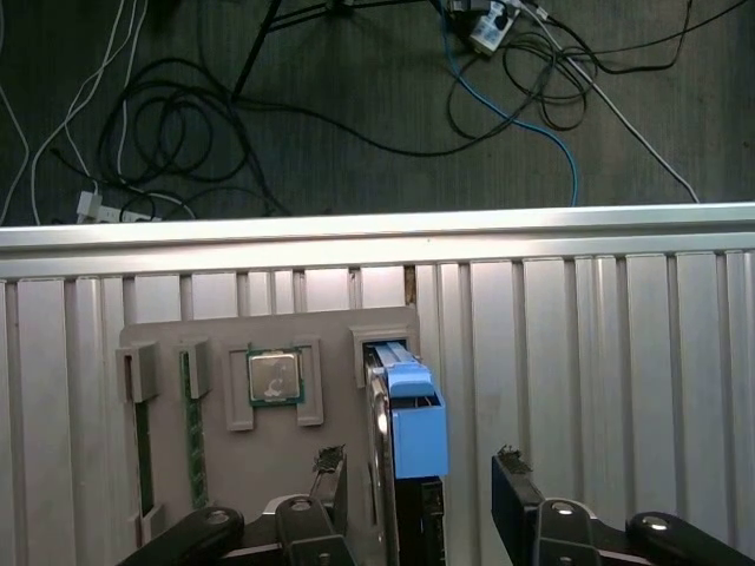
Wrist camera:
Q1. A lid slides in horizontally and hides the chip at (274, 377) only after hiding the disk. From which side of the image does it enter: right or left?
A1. right

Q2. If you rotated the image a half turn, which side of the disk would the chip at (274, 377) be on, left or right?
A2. right

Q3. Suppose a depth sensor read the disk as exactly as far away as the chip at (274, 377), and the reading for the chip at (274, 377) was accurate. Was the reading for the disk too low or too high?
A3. too high

